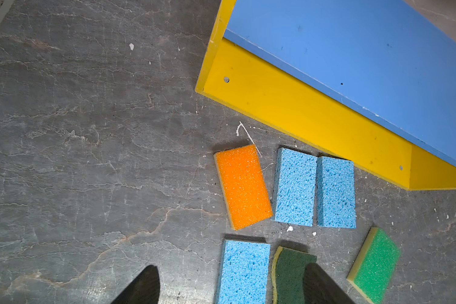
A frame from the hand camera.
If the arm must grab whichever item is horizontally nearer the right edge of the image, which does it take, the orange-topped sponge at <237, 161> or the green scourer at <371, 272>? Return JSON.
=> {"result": "the green scourer"}
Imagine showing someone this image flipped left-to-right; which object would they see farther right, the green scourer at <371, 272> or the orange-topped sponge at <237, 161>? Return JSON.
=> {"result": "the orange-topped sponge"}
